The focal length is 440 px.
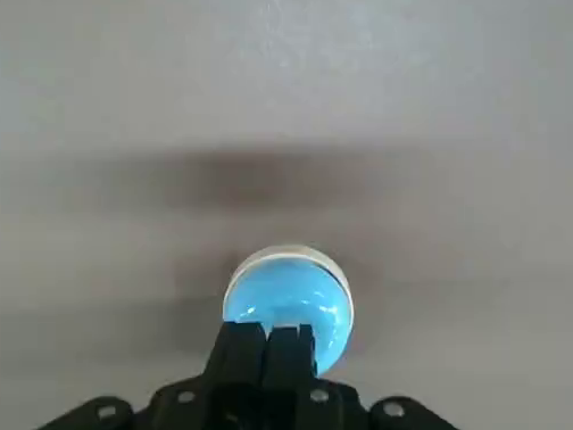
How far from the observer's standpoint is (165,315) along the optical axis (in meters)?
0.222

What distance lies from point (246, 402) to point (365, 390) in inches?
5.42

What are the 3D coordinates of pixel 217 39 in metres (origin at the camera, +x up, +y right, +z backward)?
(0.076, -0.030, -0.190)

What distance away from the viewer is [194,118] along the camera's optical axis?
0.199 m

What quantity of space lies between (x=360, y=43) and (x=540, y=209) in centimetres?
11.6

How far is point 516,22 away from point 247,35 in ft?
0.385

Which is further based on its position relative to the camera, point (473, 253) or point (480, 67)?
point (473, 253)

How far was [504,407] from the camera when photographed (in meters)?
0.233

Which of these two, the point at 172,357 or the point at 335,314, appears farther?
the point at 172,357

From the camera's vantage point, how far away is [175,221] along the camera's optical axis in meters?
0.211

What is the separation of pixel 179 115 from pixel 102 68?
0.126 ft

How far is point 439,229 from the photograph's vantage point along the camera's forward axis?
0.209 m

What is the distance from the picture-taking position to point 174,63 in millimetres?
193

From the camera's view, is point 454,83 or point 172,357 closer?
point 454,83

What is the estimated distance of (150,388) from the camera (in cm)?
23.3

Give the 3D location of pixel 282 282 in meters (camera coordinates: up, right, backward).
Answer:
(-0.029, -0.002, -0.192)

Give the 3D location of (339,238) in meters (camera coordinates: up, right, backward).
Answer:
(-0.011, 0.025, -0.211)

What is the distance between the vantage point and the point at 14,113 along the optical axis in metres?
0.200

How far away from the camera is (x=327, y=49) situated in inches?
7.51

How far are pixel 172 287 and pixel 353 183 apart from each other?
0.334 ft

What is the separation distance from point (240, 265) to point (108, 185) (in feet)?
0.237
